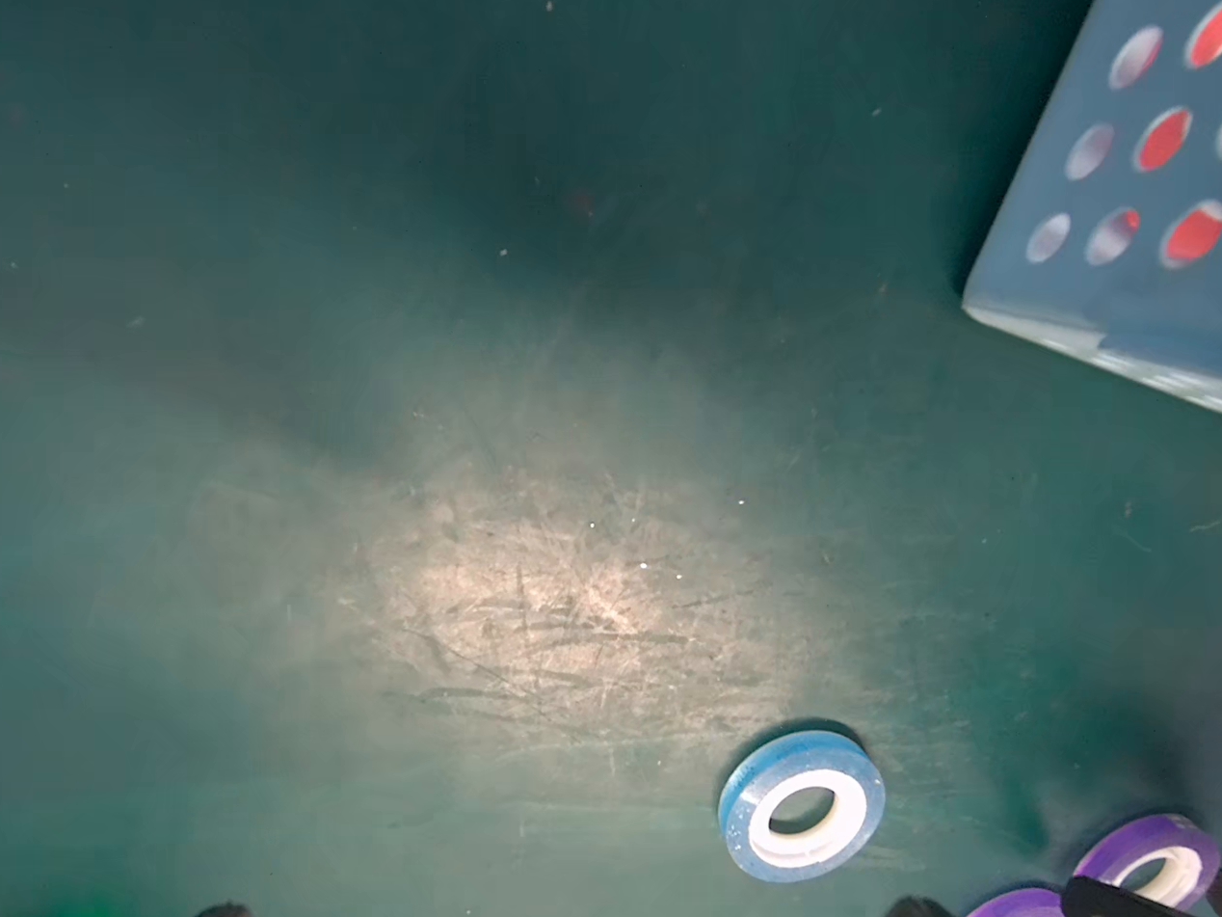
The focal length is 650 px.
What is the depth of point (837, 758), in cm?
20.8
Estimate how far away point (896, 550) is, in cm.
18.5
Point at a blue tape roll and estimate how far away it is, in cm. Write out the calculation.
Pixel: (803, 759)
Edge pixels: (732, 857), (867, 755)
Size in the image = √((867 − 732)² + (857 − 755)²) = 169 px
Real size ≈ 5.5 cm
Depth = focal length × real size / size in the image = 650 × 5.5 / 169 = 21.2 cm
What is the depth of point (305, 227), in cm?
13.5
